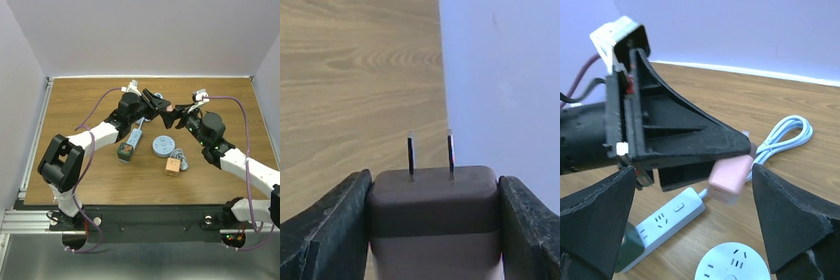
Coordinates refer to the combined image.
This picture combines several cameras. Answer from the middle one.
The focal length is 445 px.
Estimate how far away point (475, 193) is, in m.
0.129
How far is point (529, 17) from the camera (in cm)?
66.3
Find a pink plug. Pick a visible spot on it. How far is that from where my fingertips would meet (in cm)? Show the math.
Where the fingertips would meet: at (435, 184), depth ~ 14.9 cm
Pink plug: at (433, 243), depth ~ 13.3 cm
Ahead = object depth - fingertip depth = 13.3 - 14.9 = -1.6 cm
Right of the fingertips ~ 0.0 cm
Down from the fingertips ~ 1.6 cm
Distance = sqrt(ahead**2 + right**2 + down**2) = sqrt((-1.6)**2 + 0.0**2 + 1.6**2) = 2.3 cm
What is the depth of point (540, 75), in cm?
66.8
